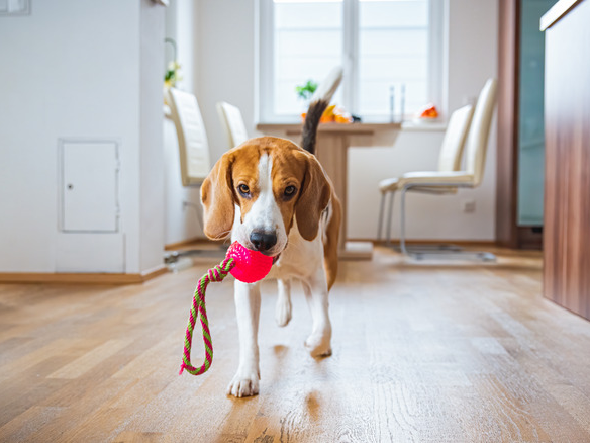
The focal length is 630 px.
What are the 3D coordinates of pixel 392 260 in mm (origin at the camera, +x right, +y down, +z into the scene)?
(666, 266, 4321)

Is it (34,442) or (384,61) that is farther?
(384,61)

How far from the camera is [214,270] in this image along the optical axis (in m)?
1.27

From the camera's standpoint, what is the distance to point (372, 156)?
591cm

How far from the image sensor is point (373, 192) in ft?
19.4

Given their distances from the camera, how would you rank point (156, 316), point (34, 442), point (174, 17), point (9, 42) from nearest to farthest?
point (34, 442) → point (156, 316) → point (9, 42) → point (174, 17)

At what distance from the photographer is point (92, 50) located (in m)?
2.98

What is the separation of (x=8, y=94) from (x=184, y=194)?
2.76 meters

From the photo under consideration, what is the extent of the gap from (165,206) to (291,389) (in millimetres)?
3712

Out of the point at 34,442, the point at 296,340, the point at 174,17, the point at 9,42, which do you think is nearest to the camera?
the point at 34,442

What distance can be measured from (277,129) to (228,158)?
327 cm

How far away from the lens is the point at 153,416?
1185 mm

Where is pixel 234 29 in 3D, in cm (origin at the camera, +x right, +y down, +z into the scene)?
(-57, -182, 600)

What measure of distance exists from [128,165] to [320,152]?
1.64 meters

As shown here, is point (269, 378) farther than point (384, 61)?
No

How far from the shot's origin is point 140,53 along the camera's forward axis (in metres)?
3.01

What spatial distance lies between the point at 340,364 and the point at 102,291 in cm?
153

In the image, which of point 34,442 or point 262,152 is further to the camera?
point 262,152

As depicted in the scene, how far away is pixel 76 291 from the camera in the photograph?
2.75m

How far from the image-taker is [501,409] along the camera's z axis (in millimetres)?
1224

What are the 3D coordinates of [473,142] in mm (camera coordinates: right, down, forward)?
(1211, -539, 4299)

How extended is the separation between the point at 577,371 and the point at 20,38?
274 centimetres

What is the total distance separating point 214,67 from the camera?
6.04m
